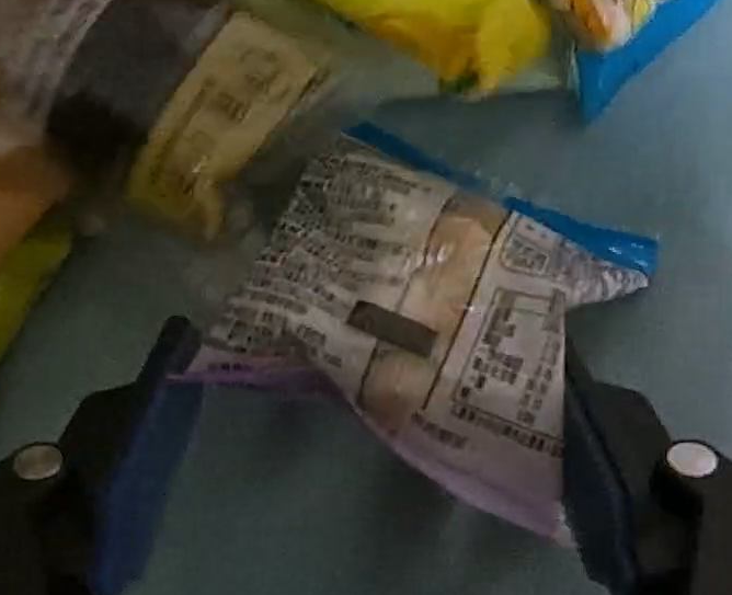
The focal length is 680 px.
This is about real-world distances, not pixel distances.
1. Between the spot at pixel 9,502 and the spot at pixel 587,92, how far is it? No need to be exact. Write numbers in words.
Twelve centimetres.
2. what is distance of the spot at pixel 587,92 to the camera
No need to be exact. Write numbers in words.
Thirteen centimetres.
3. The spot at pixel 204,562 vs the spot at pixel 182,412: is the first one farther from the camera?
Yep.
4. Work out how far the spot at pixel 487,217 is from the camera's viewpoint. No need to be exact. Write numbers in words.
Eleven centimetres.
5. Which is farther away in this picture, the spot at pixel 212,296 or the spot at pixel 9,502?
The spot at pixel 212,296.
